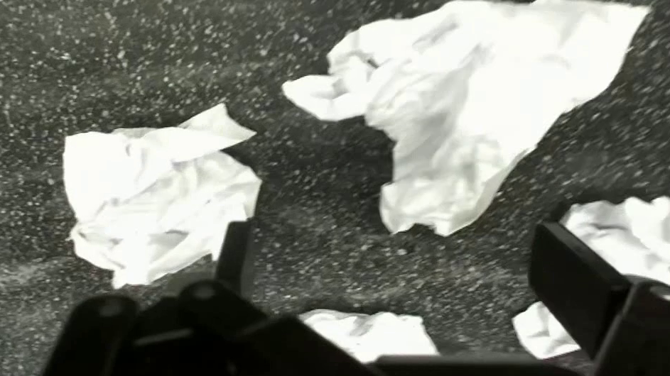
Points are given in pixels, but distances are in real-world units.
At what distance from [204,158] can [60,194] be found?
116 millimetres

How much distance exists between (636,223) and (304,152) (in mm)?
188

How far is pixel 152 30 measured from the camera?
28.0 cm

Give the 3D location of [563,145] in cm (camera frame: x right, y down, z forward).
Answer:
(12.8, -2.5, 30.5)

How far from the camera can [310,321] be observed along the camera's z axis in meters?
0.366

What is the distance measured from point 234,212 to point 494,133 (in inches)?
5.85

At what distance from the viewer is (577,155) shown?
308 millimetres

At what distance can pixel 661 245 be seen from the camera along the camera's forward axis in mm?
303

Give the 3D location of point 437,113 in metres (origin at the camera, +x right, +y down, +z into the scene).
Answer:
(0.051, -0.038, 0.268)

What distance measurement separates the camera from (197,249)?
0.962ft

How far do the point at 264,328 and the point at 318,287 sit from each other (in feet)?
0.877

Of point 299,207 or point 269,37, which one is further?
point 299,207

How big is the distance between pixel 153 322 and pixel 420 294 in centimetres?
26.9

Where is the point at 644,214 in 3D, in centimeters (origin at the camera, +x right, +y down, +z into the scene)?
(16.8, 1.4, 30.0)

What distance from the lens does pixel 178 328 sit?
11.0 centimetres

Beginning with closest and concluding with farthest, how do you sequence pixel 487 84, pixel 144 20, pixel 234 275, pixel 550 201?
pixel 234 275, pixel 487 84, pixel 144 20, pixel 550 201

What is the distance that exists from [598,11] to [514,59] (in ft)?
0.135

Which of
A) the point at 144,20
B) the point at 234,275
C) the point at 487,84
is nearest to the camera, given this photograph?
the point at 234,275

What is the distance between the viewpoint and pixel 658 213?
0.299 meters

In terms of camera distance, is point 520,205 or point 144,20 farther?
point 520,205

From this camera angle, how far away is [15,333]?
15.49 inches

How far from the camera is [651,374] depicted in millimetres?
88

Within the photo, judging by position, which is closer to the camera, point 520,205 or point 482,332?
point 520,205
